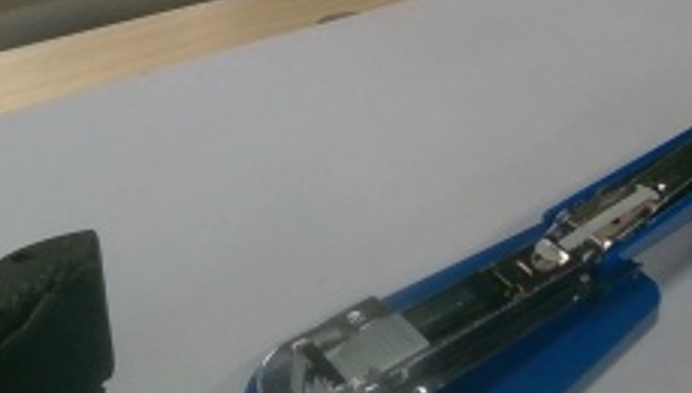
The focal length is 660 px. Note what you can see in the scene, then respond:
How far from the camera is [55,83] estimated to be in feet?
1.124

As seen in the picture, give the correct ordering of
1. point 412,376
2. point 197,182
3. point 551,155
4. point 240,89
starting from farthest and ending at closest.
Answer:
1. point 240,89
2. point 551,155
3. point 197,182
4. point 412,376

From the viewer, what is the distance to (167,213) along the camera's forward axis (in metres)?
0.237

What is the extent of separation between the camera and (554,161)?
0.925 feet

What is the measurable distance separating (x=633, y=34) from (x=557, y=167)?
0.160 m

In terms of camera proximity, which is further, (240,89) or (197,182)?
(240,89)

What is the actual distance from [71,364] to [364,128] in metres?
0.221

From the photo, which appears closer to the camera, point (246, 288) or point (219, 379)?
point (219, 379)

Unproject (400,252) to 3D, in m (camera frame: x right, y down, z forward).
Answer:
(0.019, 0.020, 0.230)

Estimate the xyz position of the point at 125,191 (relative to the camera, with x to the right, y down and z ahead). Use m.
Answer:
(-0.083, -0.002, 0.245)

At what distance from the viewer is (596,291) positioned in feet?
0.646

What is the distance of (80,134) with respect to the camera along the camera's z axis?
27.1 centimetres

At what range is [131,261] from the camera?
0.217 metres

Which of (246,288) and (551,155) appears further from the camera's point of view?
(551,155)

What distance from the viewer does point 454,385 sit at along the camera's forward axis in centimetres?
16.3

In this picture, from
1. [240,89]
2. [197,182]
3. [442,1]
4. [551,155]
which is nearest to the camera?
[197,182]

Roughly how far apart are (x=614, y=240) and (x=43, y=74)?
29.6 cm

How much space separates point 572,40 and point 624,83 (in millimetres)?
50

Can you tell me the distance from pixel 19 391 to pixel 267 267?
15.1 centimetres

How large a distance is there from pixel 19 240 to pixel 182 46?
194 millimetres

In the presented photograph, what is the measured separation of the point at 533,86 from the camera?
1.092 ft

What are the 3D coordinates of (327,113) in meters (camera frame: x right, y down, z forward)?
(-0.008, -0.037, 0.298)

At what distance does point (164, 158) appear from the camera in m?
0.262
